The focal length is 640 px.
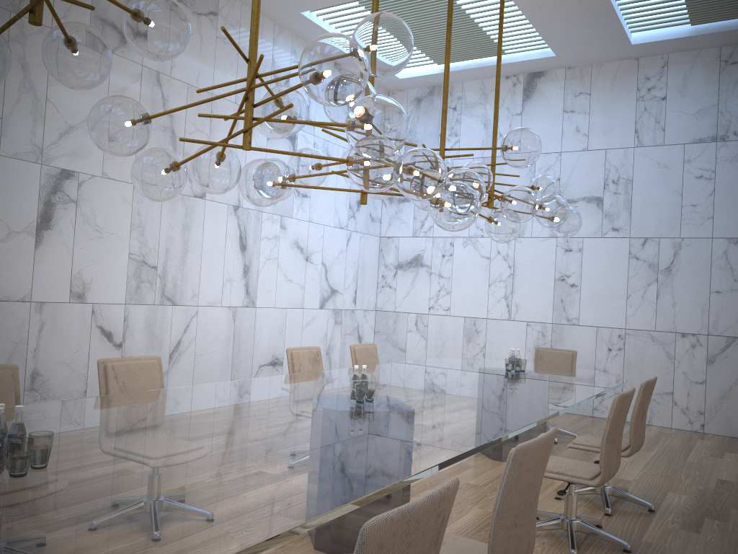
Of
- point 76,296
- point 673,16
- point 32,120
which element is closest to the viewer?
point 32,120

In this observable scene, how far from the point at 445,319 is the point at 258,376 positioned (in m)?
3.26

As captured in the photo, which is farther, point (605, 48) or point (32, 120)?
point (605, 48)

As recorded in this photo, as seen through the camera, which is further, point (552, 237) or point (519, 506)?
point (552, 237)

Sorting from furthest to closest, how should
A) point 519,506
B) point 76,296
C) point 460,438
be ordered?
point 76,296
point 460,438
point 519,506

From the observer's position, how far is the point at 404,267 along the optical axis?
10599mm

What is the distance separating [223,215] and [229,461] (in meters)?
5.67

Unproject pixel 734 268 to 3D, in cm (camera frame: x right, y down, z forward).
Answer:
(462, -10, 809)

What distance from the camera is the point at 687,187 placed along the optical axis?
8.43 metres

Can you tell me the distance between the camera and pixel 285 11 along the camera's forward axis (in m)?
8.04

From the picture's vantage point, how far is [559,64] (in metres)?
9.26

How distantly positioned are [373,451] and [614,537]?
221 centimetres

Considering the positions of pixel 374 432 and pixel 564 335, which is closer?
pixel 374 432

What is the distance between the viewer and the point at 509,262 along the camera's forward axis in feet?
31.7

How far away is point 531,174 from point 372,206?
2.63m

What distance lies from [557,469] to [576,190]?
5957 mm

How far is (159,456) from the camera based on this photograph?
7.90 feet

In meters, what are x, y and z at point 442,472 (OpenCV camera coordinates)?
(0.63, 1.69, 5.53)

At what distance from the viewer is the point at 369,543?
1.41 m

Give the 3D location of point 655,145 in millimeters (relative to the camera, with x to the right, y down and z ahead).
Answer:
(3885, -1784, 8667)

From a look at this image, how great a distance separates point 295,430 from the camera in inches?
119

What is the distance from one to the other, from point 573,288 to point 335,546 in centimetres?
644

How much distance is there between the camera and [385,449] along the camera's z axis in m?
2.74
